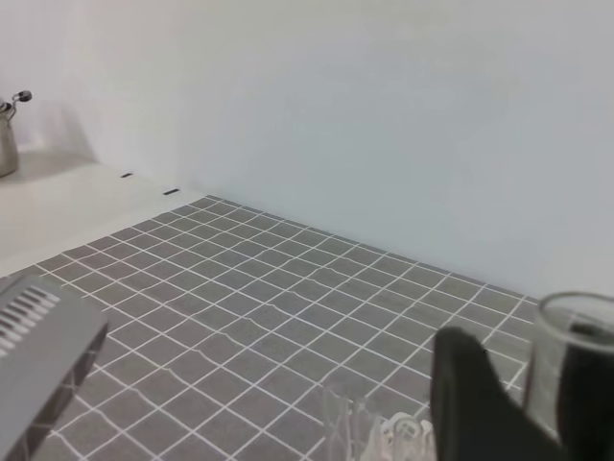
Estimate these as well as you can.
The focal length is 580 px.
- Estimate the distance between the camera and pixel (257, 373). I need it in millimeters.
- about 581 mm
- How far is pixel (50, 443) from where the picture was taken in millimeters?
- about 500 mm
- At what distance from the camera does pixel (131, 51) appear in millimeters?
- about 1044 mm
- I want to know how far pixel (153, 319) is from the camera. I need it in millimeters.
- about 674 mm
- camera to pixel (33, 99) distance pls
I need it in millimeters.
- about 1343 mm
- Tell me the distance between the camera and pixel (82, 157). I need it in millimeters.
- about 1295 mm
